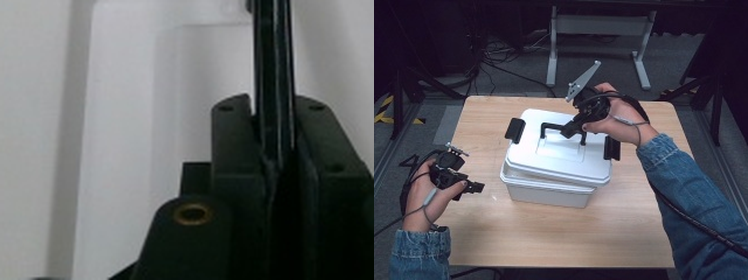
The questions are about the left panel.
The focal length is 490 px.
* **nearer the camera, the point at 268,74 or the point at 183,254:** the point at 183,254
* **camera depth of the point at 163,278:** 59 millimeters
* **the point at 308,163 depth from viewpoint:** 80 millimeters
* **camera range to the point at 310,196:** 78 millimeters
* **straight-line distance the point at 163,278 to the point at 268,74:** 47 millimeters
